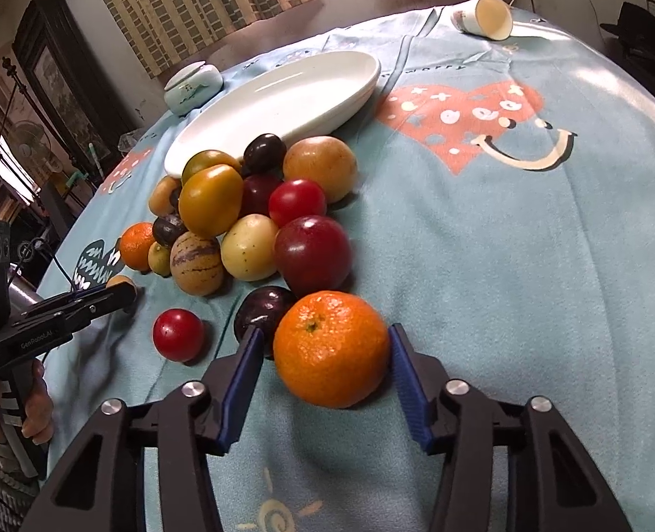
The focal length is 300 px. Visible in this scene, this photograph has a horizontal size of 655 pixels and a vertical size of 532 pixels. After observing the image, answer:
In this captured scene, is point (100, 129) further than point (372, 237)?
Yes

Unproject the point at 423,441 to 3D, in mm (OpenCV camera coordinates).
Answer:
(26, 47, 66)

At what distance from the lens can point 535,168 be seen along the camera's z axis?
140mm

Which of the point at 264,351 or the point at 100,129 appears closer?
the point at 264,351

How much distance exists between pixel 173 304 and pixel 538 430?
21.6 cm

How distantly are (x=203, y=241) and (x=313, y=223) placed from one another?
72mm

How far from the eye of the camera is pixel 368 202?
17.6 centimetres

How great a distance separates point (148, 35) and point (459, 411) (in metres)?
1.566

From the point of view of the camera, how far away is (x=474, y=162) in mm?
162

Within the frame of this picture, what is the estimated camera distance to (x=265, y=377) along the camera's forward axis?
13.5cm

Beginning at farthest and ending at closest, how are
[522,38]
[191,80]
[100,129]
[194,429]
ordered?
[100,129], [191,80], [522,38], [194,429]

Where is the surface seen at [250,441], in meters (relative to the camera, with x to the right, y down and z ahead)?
(-0.035, 0.082, 0.117)

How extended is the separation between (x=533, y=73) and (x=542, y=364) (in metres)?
0.274

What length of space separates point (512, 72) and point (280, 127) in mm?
246

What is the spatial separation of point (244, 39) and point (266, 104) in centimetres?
96.4

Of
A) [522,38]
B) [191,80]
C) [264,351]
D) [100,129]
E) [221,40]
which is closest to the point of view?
[264,351]

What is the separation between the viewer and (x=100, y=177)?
55.10 inches

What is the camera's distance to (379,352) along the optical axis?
9.9cm

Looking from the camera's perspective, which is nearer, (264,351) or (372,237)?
(264,351)

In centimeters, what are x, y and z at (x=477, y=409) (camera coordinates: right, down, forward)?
(4.0, 3.9, 6.6)

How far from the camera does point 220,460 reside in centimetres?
11.5

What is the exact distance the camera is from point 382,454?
0.097m

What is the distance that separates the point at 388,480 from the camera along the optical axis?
89 millimetres
